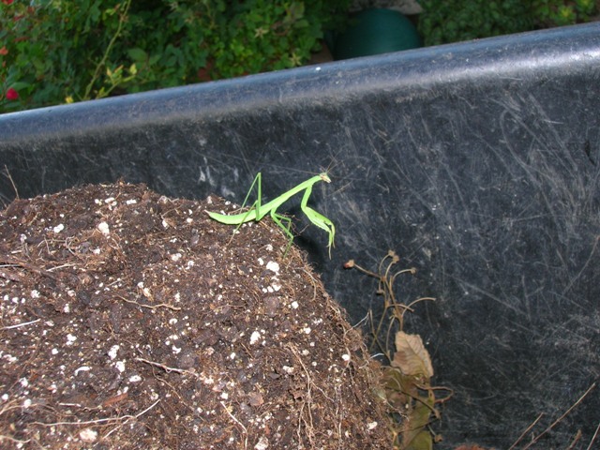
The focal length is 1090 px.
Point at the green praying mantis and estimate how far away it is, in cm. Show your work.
Location: (277, 202)
Opposite edges: (207, 211), (330, 220)
Span in pixels = √((330 − 207)² + (220 − 211)²) = 123 px
Actual span ≈ 6.9 cm
Depth = focal length × actual span / span in pixels = 1090 × 6.9 / 123 = 61.1 cm
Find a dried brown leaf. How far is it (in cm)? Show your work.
Location: (412, 355)
Opposite edges: (397, 333), (427, 378)
Span in pixels = √((427 − 397)² + (378 − 333)²) = 54 px
Actual span ≈ 3.4 cm
Depth = focal length × actual span / span in pixels = 1090 × 3.4 / 54 = 68.6 cm
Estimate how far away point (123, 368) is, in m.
0.564
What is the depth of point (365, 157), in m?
0.640
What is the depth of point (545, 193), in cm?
63.0
